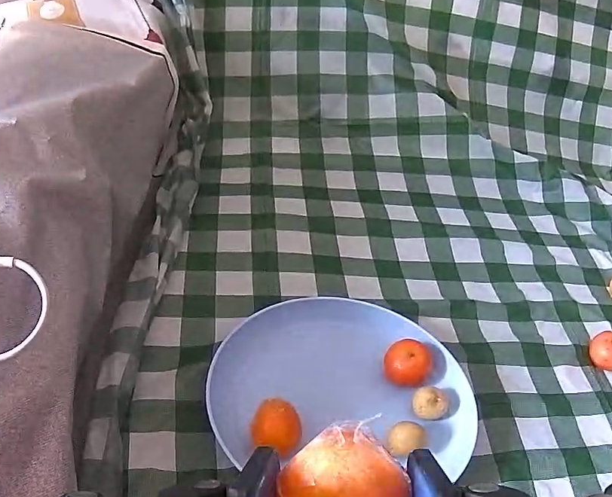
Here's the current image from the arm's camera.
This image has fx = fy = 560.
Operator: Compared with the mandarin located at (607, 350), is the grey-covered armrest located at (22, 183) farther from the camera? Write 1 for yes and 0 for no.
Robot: 0
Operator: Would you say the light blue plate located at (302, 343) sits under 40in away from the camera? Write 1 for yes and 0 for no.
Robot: 1
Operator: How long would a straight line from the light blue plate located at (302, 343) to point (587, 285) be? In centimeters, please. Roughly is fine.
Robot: 33cm
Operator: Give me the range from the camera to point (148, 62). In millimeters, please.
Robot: 506mm
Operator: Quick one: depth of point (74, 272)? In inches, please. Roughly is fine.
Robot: 13in
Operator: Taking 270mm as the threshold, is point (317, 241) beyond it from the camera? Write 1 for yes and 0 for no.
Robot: 1
